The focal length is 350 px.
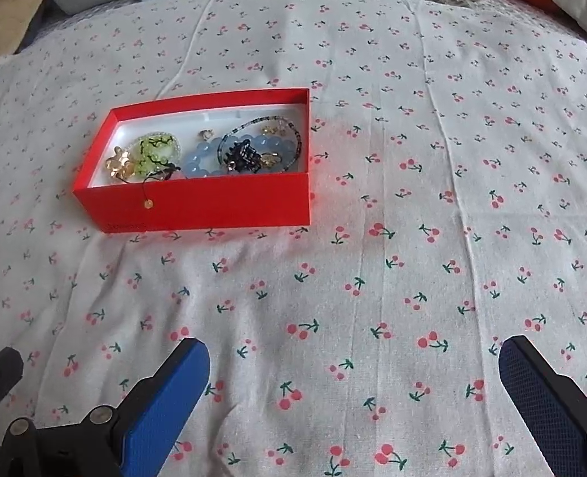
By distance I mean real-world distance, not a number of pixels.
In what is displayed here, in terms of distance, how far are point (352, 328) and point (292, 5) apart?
411 millimetres

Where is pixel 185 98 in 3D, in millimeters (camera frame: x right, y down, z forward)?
(-92, -113, 262)

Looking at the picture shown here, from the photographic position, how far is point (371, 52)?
36.7 cm

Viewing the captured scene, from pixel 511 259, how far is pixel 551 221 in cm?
6.6

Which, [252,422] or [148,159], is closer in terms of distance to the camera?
[252,422]

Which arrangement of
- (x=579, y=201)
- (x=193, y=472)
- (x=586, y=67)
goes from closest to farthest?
1. (x=193, y=472)
2. (x=579, y=201)
3. (x=586, y=67)

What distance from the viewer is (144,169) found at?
24.5 centimetres

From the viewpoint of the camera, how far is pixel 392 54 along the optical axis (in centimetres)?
36.5

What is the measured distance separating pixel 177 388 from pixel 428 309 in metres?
0.167

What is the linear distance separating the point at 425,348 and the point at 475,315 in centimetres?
4.2

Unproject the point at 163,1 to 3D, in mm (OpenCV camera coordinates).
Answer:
(-226, -369, 433)

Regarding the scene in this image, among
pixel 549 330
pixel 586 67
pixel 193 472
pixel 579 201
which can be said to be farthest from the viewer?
pixel 586 67

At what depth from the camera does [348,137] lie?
294 mm

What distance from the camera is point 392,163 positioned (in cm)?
27.7

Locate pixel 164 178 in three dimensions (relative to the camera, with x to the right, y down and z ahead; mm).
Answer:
(-95, -43, 239)

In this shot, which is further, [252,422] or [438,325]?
[438,325]

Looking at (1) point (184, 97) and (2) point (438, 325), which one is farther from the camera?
(1) point (184, 97)

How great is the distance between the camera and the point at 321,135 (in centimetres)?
29.9

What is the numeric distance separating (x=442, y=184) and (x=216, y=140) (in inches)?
7.17

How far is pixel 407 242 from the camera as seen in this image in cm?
23.1

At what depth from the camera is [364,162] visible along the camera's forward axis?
0.281 m

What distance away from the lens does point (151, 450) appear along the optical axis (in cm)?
6.8

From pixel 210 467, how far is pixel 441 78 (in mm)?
429
